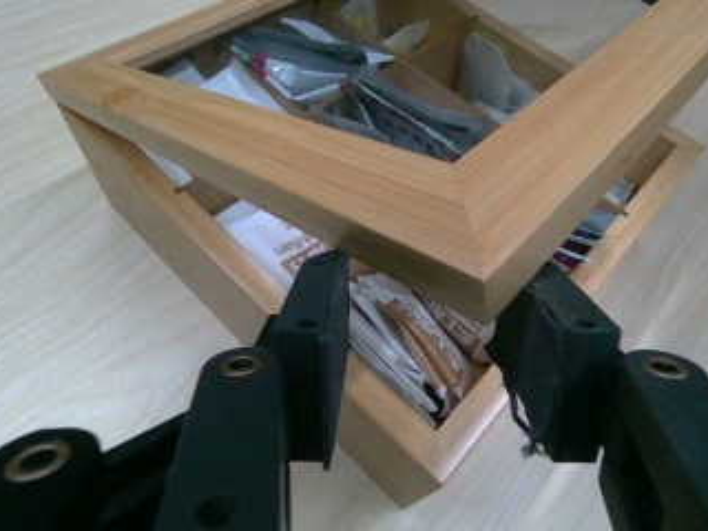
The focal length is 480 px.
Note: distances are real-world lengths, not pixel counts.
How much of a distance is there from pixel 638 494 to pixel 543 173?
5.8cm

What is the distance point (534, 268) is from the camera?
8.8cm

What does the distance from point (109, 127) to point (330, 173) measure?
0.13 meters

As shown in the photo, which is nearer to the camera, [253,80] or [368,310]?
[368,310]

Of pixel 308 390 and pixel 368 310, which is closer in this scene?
pixel 308 390

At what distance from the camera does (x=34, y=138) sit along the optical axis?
1.012 ft

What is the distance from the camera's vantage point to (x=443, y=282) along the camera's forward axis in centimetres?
8.4

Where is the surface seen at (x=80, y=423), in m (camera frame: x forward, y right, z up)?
(0.221, -0.121, -0.071)

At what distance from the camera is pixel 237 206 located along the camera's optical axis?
22.6cm

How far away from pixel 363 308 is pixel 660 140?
190 millimetres

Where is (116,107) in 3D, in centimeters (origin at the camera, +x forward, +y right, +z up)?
(17.7, -8.5, 5.7)

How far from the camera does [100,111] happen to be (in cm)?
18.8

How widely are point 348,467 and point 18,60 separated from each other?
35.1 cm

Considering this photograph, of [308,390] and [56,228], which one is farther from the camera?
[56,228]

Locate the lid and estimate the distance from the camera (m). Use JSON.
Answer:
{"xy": [448, 189], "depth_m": 0.093}

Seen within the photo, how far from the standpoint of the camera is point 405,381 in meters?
0.17

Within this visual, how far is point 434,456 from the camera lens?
15.1 centimetres

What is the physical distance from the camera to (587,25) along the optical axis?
42.6cm
